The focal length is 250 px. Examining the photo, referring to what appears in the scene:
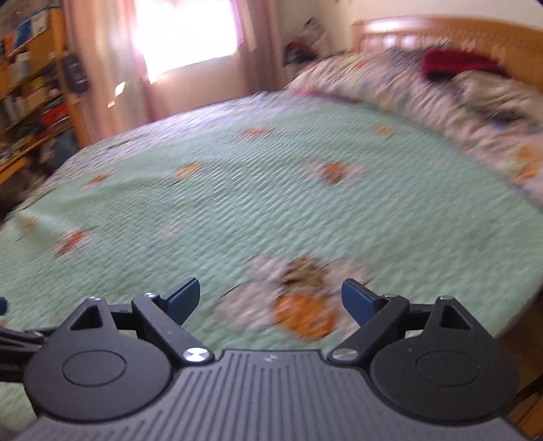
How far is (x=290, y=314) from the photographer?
0.827 feet

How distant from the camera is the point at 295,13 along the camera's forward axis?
78.22 inches

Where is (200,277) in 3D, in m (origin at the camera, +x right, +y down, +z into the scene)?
(-0.092, 0.074, 0.310)

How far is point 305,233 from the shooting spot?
1.165 ft

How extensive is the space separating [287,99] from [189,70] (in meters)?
1.446

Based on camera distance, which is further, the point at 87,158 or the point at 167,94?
the point at 167,94

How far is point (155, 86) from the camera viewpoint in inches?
79.89

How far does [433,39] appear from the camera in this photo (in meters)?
0.898

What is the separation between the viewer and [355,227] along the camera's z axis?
349 mm

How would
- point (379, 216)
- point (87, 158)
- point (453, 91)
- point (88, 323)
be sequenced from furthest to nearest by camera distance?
point (87, 158) > point (453, 91) > point (379, 216) > point (88, 323)

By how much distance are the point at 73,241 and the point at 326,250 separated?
20.26 inches

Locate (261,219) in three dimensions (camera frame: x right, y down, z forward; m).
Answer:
(-0.017, 0.000, 0.399)

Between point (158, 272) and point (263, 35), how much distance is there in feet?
8.390

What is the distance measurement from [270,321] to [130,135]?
4.926ft

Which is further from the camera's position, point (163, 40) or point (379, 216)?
point (163, 40)

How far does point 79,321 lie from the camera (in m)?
0.065

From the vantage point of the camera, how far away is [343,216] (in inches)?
14.72

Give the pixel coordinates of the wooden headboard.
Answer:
(441, 31)
